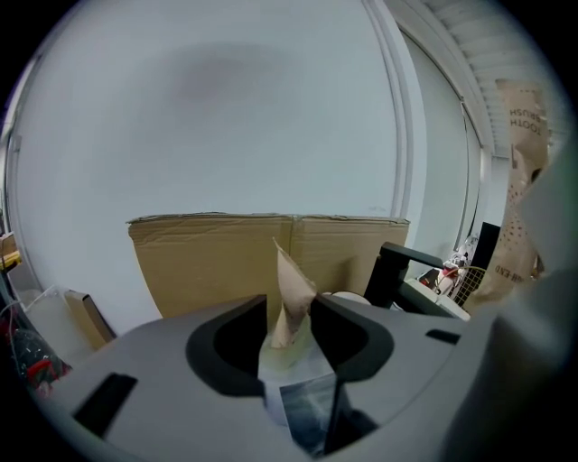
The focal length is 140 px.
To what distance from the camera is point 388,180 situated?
283 millimetres

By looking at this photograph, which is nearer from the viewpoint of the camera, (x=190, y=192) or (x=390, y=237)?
(x=190, y=192)

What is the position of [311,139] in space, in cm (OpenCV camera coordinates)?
(3.6, -16.4, 21.6)

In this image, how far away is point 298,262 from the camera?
24.1 cm

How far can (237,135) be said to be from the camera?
185 mm

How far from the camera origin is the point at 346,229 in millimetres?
247

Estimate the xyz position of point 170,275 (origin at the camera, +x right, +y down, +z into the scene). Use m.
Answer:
(-0.220, 0.083, 0.194)

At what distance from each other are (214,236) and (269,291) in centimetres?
14.1

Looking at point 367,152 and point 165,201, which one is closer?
point 165,201

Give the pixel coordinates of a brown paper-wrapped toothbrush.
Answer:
[292, 293]

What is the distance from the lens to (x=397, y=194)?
294 mm

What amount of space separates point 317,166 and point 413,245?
1.271 feet

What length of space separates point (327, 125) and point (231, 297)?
1.224 feet

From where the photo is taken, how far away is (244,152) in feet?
0.644

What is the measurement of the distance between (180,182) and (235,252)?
149 millimetres

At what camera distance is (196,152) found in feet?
0.575

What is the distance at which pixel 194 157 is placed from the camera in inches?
6.95

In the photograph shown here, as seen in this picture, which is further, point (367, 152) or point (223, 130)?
point (367, 152)

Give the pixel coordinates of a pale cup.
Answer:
[287,374]
